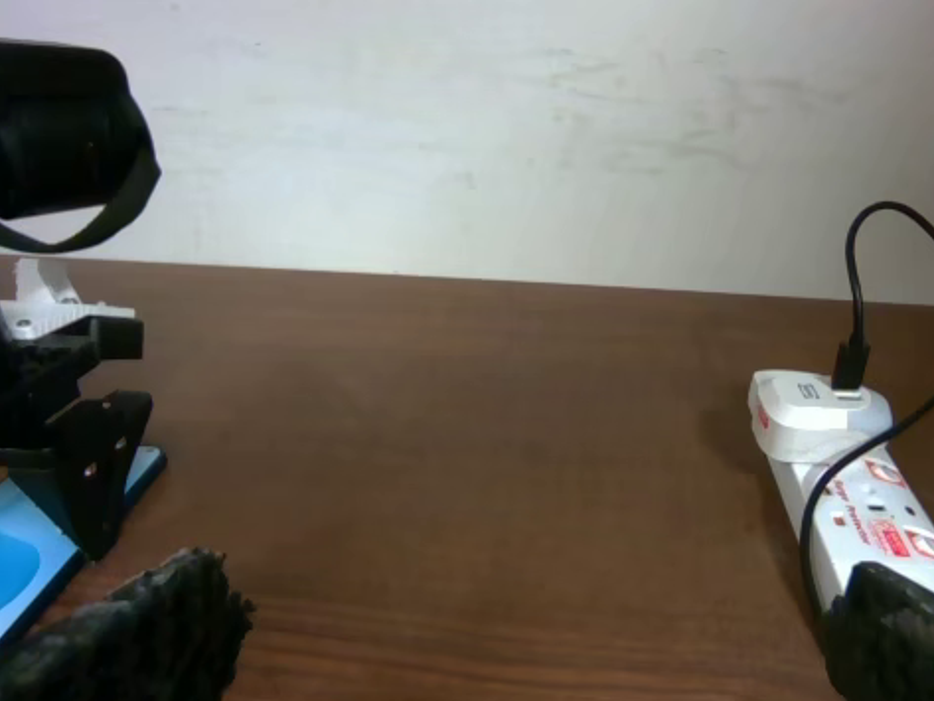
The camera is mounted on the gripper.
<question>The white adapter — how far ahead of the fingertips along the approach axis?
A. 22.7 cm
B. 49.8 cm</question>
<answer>A</answer>
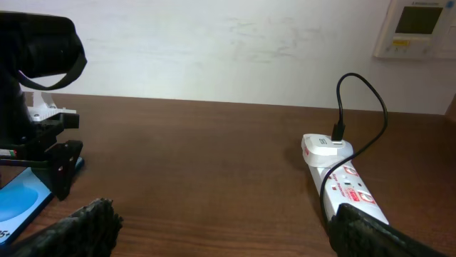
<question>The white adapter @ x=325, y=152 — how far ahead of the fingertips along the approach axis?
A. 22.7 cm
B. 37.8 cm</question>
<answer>A</answer>
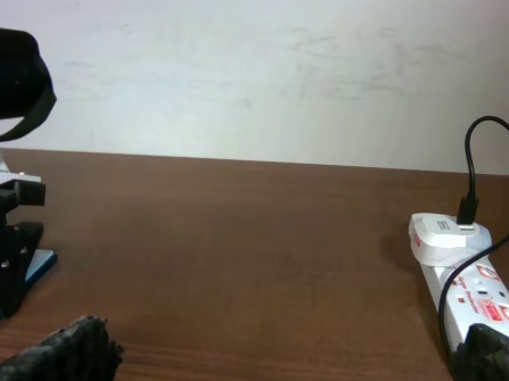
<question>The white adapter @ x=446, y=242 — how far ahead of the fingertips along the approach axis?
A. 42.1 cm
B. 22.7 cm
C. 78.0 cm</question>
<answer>B</answer>
